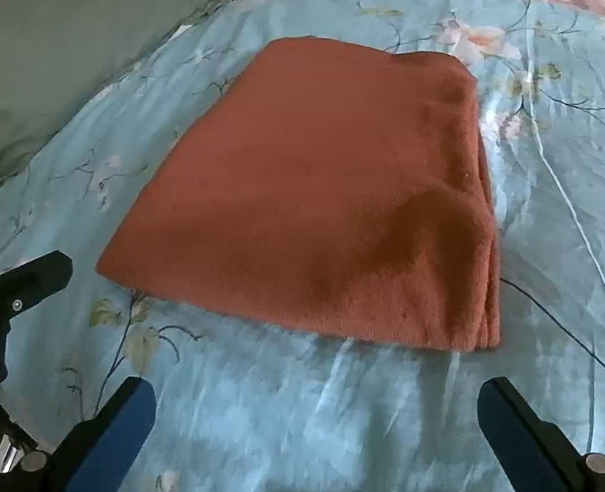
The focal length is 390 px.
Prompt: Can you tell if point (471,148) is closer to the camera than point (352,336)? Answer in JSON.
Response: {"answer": false}

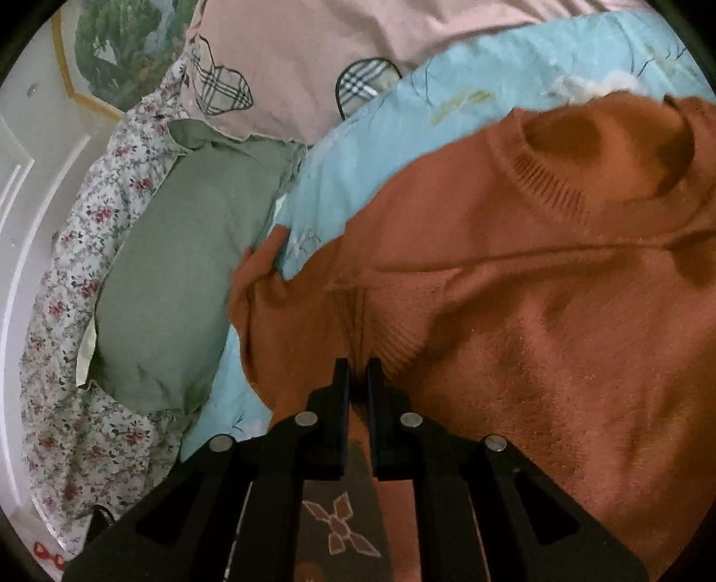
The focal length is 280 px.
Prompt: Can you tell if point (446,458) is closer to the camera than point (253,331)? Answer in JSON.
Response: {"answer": true}

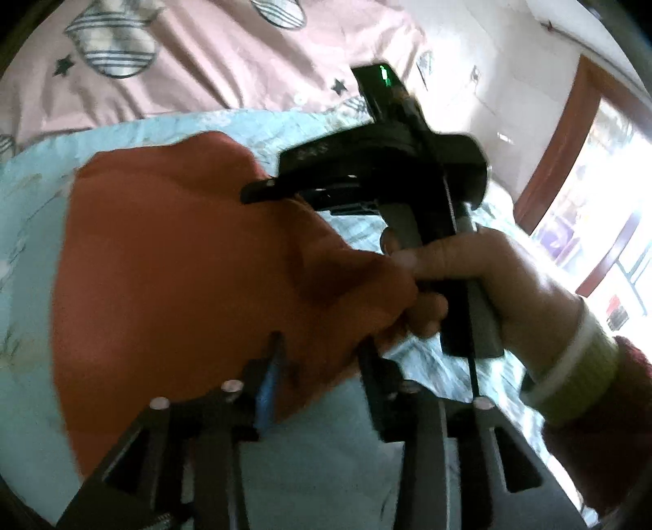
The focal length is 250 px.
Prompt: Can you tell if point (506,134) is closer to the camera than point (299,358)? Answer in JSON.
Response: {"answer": false}

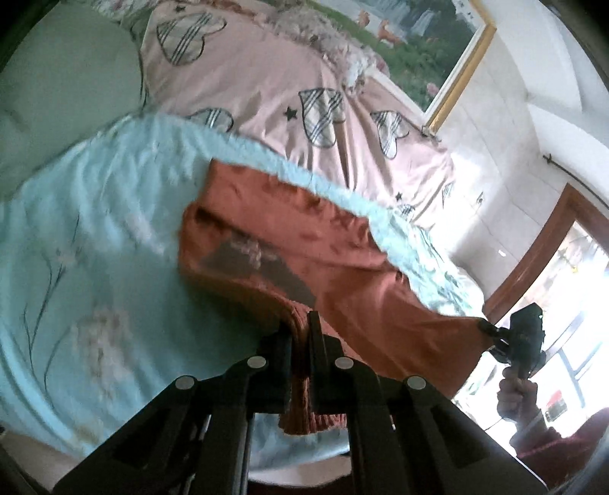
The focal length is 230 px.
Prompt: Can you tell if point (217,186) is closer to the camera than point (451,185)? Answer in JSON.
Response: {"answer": true}

